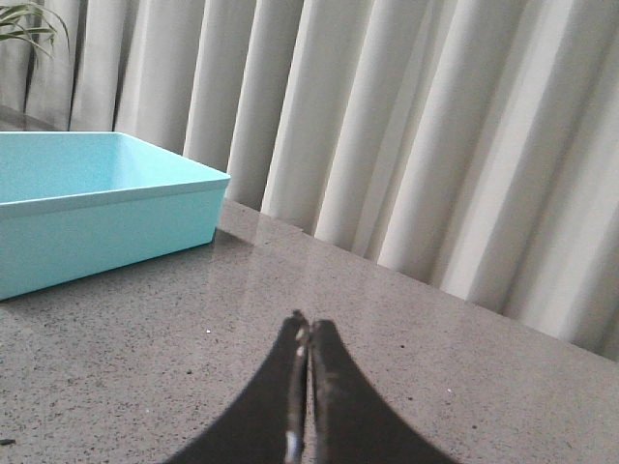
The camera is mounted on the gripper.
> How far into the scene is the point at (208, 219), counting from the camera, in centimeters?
It's 64.3 cm away.
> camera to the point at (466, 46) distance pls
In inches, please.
Approximately 24.4 in.
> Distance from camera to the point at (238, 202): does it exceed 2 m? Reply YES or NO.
NO
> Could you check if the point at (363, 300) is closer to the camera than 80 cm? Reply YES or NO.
YES
